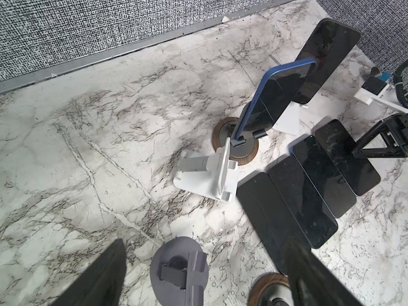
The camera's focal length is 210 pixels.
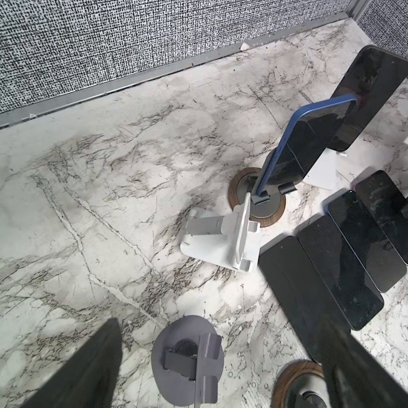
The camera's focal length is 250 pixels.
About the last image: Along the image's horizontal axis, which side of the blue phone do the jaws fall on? left
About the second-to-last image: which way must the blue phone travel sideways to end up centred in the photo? left
